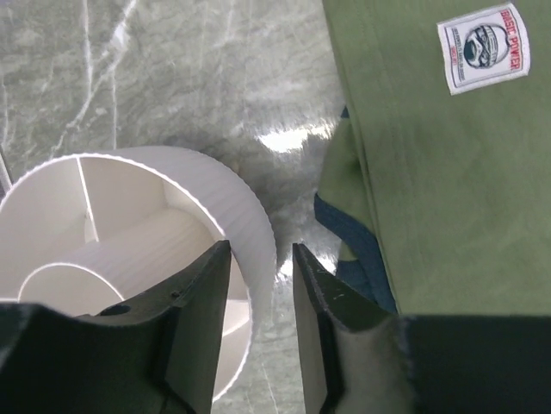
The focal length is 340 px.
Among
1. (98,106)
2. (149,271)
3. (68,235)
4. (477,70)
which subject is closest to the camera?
(149,271)

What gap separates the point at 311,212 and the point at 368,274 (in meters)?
0.06

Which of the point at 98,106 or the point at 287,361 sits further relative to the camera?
the point at 287,361

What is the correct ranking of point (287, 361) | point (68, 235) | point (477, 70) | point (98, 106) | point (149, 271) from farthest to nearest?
1. point (287, 361)
2. point (98, 106)
3. point (68, 235)
4. point (477, 70)
5. point (149, 271)

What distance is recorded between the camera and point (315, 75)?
214 mm

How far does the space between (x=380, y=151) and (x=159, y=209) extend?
144 mm

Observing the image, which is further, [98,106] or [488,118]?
[98,106]

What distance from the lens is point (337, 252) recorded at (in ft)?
0.79

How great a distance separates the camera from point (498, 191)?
0.638 ft

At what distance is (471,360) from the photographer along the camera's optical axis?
3.1 cm

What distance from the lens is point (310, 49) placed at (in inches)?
8.28

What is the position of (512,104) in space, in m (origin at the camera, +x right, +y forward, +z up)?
(0.132, 0.184, 0.058)

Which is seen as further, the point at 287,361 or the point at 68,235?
the point at 287,361

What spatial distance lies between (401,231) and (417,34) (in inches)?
4.48

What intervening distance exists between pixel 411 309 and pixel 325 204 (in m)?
0.09

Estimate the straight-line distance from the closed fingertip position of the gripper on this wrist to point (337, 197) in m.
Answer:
0.08

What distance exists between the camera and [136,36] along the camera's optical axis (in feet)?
0.76

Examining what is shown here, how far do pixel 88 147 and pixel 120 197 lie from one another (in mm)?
110

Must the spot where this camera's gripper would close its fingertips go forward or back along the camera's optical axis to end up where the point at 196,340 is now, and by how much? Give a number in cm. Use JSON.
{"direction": "back", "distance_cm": 6.1}

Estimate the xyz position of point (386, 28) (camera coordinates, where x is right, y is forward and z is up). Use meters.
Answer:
(0.064, 0.190, 0.102)

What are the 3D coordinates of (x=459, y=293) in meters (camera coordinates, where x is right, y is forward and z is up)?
(0.119, 0.215, -0.054)

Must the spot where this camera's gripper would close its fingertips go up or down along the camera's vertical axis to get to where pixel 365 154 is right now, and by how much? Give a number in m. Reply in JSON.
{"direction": "up", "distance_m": 0.050}

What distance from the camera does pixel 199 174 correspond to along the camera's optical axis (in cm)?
17.1

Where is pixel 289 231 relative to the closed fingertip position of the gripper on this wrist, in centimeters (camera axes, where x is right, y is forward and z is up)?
(1.7, 9.5, 0.2)

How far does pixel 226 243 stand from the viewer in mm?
140

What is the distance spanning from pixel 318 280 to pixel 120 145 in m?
0.21

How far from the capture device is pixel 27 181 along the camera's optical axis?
163mm
